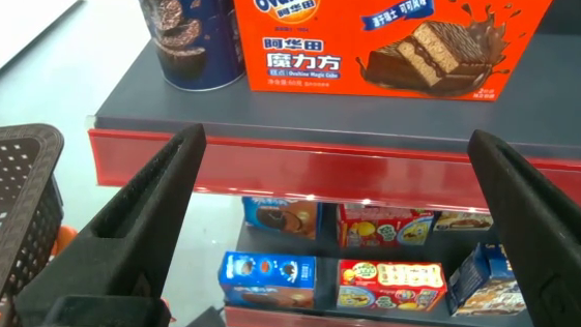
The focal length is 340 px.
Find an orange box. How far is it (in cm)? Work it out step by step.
Location: (394, 31)
Endpoints: (241, 34), (531, 34)
Span in the image = 531 - 241 = 290 px
Actual span ~ 17.6 cm
Depth = focal length * actual span / span in the image = 340 * 17.6 / 290 = 20.6 cm
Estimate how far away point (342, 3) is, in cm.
19.8
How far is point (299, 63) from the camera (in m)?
0.23
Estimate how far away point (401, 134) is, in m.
0.22
